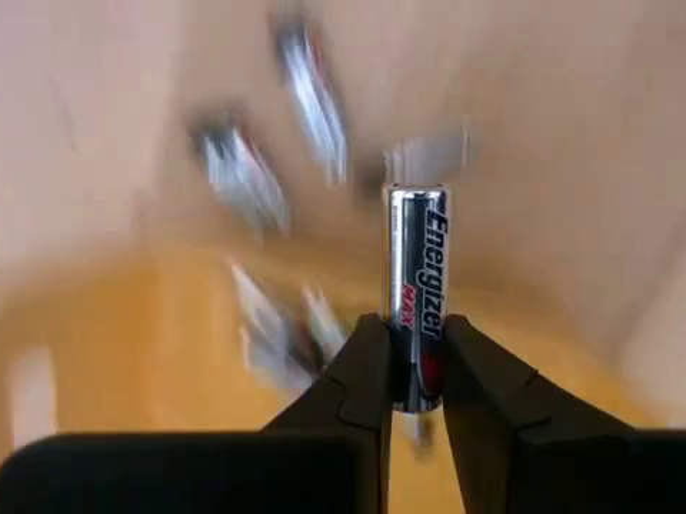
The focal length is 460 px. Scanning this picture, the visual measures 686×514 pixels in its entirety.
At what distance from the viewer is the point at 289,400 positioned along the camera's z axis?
200 mm

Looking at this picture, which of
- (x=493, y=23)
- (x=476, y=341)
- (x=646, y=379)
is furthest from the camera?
(x=646, y=379)

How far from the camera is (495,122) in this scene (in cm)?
15.4

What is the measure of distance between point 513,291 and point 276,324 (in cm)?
9.5

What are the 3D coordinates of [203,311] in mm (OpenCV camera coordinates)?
(-57, 23, 195)

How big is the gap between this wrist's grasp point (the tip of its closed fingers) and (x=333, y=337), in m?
0.083

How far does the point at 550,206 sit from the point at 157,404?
187 millimetres

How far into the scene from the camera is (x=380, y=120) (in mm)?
160

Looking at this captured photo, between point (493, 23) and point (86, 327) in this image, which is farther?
point (86, 327)

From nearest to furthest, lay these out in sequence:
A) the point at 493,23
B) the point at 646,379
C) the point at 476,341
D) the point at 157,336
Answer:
the point at 476,341 < the point at 493,23 < the point at 646,379 < the point at 157,336

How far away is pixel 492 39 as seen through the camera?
0.147 meters

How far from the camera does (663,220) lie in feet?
0.504

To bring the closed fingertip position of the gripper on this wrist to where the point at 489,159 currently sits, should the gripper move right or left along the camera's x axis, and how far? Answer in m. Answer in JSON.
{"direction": "right", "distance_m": 0.034}

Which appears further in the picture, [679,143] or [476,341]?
[679,143]

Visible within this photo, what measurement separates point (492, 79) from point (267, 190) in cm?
8.8

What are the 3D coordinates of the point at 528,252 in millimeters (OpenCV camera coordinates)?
(68, -2, 165)

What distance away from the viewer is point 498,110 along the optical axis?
15.3 cm

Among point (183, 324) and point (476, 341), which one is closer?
point (476, 341)

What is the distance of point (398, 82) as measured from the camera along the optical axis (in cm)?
15.6

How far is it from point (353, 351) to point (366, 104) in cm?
10.3

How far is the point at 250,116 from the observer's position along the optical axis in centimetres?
16.8

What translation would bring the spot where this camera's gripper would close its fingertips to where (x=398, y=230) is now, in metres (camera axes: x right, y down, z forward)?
(-0.007, -0.025, -0.020)

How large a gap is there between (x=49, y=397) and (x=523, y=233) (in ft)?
0.733

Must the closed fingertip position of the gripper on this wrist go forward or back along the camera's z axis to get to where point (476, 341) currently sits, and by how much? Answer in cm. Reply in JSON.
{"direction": "back", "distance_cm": 2.1}

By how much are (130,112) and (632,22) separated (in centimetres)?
17.3

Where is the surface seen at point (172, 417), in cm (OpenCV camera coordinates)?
(-7.7, 7.3, 21.3)

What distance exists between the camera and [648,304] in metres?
0.163
